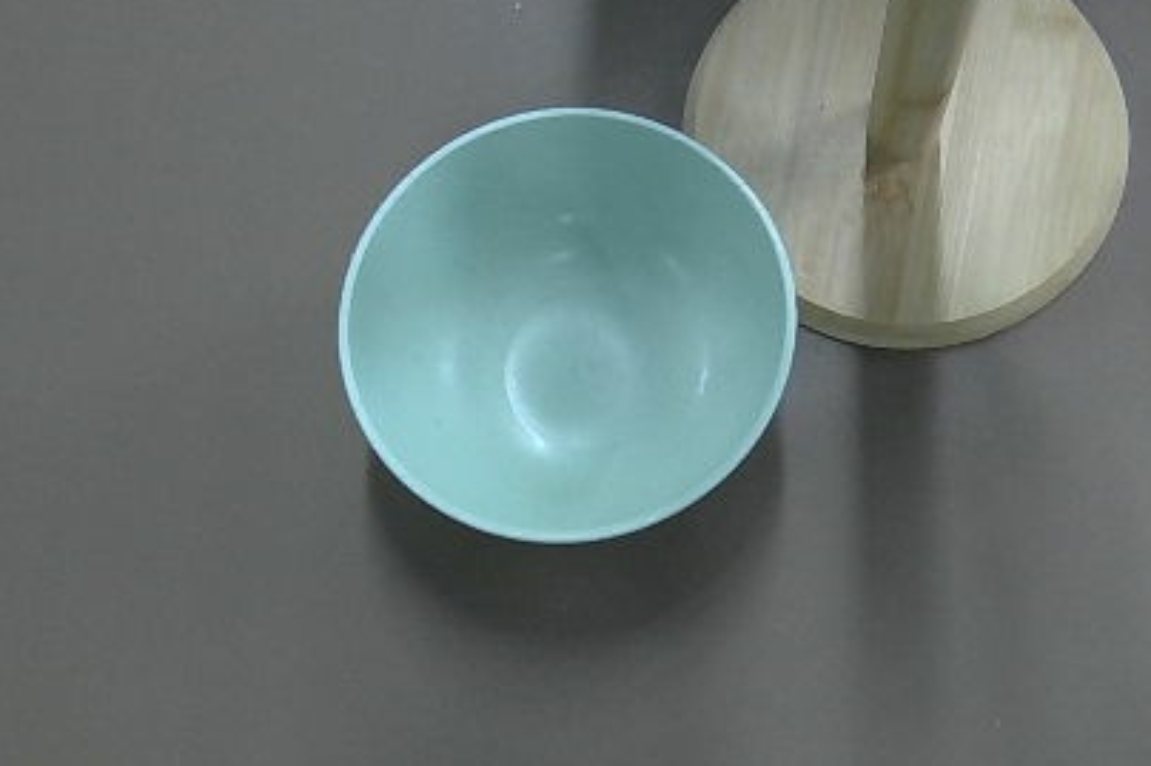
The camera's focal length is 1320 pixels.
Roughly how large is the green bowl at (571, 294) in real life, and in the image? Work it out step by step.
Physical size ≈ 13.4 cm
Edge pixels: (340, 324), (793, 324)
Size in pixels = 793 − 340 = 453 px
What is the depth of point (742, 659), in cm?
41.7
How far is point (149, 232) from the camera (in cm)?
46.2
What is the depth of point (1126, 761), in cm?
40.5
